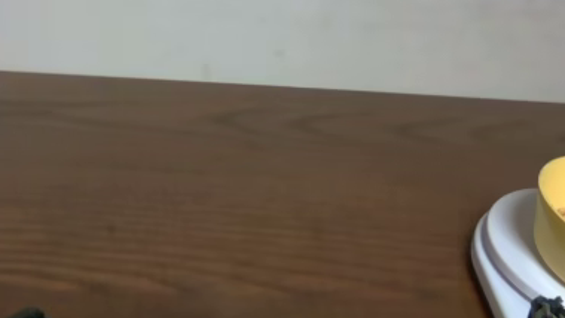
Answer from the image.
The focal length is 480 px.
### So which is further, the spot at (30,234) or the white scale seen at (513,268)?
the spot at (30,234)

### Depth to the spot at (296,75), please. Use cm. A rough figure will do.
61 cm

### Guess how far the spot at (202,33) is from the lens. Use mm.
582 mm

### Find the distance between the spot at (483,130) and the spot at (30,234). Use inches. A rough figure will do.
18 in

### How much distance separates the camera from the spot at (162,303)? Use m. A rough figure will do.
0.30 m

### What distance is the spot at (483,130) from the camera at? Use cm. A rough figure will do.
54 cm

